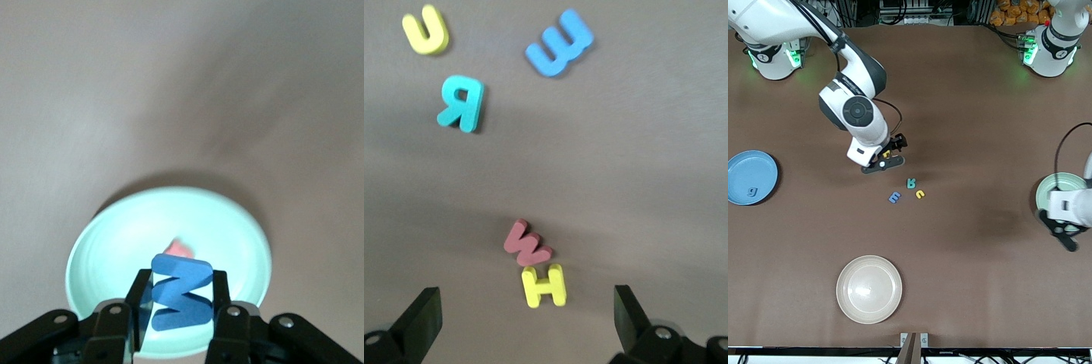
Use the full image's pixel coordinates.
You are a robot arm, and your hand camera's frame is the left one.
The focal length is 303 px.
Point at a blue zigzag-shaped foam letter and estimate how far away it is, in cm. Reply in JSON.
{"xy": [180, 298], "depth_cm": 14.3}
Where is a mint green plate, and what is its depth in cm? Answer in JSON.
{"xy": [105, 249], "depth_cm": 29.4}
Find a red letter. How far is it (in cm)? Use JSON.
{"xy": [178, 247], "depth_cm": 30.1}
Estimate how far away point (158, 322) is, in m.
0.14
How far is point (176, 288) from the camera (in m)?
0.14
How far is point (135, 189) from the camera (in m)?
0.28
